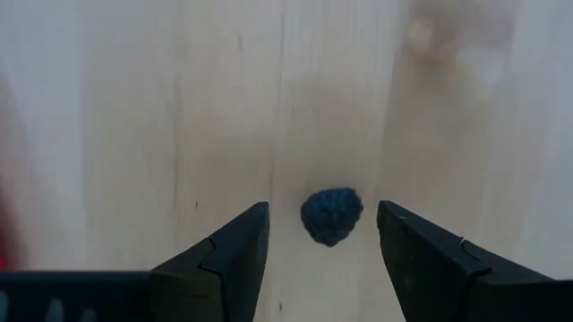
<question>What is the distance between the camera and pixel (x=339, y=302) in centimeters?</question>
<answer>~11.8 centimetres</answer>
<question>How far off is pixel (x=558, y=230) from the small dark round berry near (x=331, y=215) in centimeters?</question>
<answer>~8.8 centimetres</answer>
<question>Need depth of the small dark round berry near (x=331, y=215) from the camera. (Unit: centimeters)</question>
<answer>~10.6 centimetres</answer>
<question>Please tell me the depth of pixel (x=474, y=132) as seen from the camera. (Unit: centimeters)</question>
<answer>~10.6 centimetres</answer>
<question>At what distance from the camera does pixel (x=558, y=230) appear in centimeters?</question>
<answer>~11.0 centimetres</answer>
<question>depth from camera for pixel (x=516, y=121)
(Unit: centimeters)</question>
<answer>~10.5 centimetres</answer>
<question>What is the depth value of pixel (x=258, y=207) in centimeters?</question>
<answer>~9.7 centimetres</answer>
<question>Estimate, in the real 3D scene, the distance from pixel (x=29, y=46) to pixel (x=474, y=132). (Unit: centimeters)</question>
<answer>~17.1 centimetres</answer>
